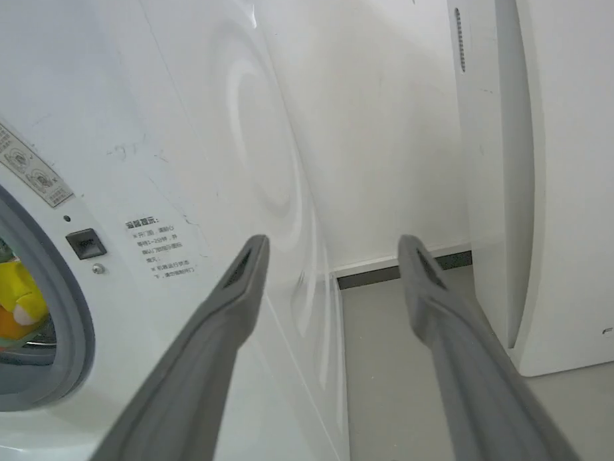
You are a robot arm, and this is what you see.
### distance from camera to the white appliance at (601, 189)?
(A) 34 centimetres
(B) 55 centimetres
A

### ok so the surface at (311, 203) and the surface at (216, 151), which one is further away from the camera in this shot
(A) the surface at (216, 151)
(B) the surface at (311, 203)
B

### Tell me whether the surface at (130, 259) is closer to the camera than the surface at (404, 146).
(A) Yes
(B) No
A

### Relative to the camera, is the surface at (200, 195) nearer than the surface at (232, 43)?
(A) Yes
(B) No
A

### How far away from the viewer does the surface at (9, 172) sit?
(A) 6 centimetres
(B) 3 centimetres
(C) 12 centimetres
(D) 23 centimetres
D

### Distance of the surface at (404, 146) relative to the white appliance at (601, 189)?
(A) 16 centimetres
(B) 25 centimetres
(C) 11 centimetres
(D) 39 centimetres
D

